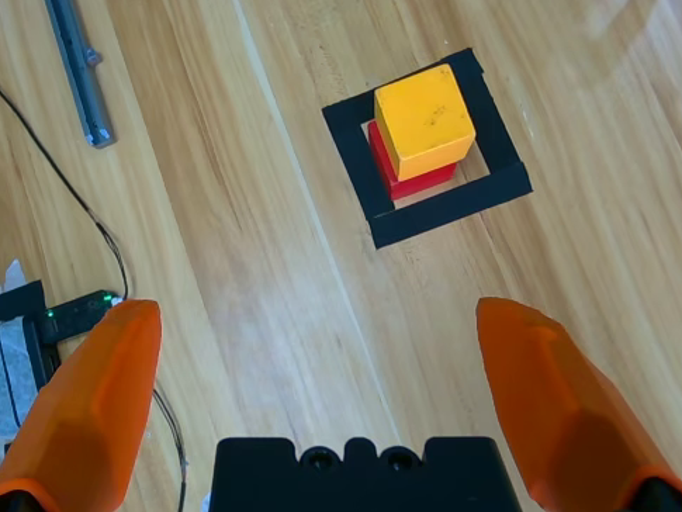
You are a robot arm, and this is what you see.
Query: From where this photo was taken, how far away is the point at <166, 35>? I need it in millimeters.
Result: 391
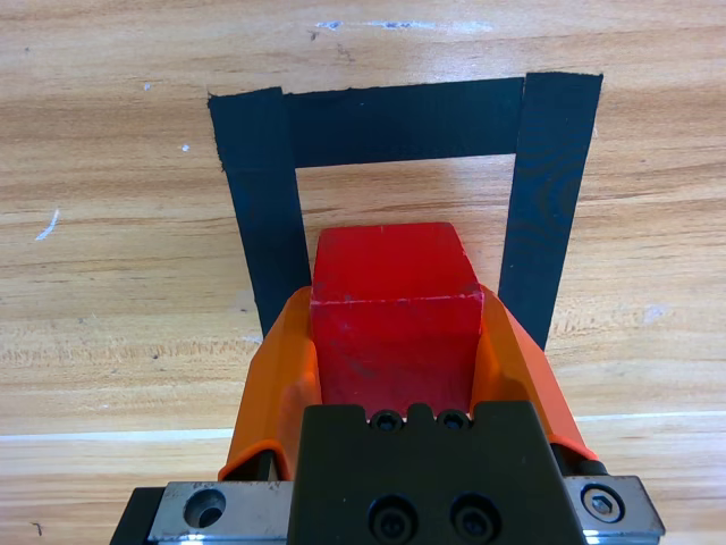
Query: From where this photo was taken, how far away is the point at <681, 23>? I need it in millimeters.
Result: 107
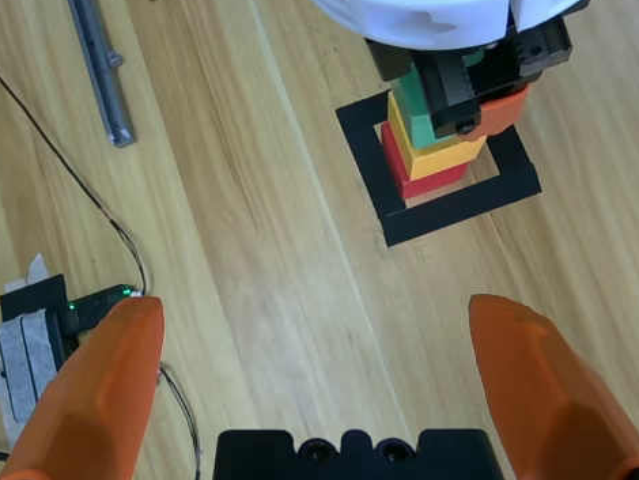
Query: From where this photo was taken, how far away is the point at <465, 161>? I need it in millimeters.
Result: 310
